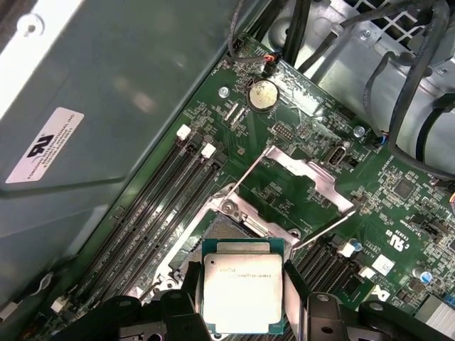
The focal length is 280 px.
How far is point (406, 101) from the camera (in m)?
0.15
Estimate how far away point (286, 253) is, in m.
0.20
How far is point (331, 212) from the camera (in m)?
0.21
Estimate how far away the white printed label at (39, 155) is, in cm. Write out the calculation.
True span ≈ 3.0 cm
Endpoints: (21, 182), (71, 111)
Span in the image = √((71 - 21)² + (182 - 111)²) = 87 px
Depth = focal length · true span / span in the image = 280 · 3.0 / 87 = 9.7 cm
